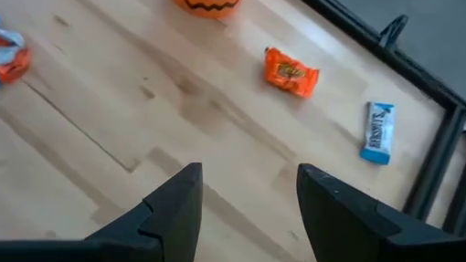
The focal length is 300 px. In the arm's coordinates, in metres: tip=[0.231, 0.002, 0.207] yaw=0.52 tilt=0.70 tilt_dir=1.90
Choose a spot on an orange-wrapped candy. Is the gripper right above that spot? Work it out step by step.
Orange-wrapped candy: at (291, 76)
Going straight down, the gripper lands at: (206, 213)
Error right in the image ≈ 0.105 m
Error up in the image ≈ 0.171 m
Image right, in the arm's axes = (cos(yaw), sin(yaw)) = (cos(0.52), sin(0.52)) = (0.868, 0.497)
Image up, in the arm's axes = (-sin(yaw), cos(yaw)) = (-0.497, 0.868)
Move = error right × image right + error up × image up = 0.105 × (0.868, 0.497) + 0.171 × (-0.497, 0.868) = (0.006, 0.201) m
New position = tip + move = (0.231, 0.002) + (0.006, 0.201) = (0.237, 0.203) m
Distance to move = √(0.006² + 0.201²) = 0.201 m
Lined up (within 0.02 m)? 0.201 ≥ 0.02, so no
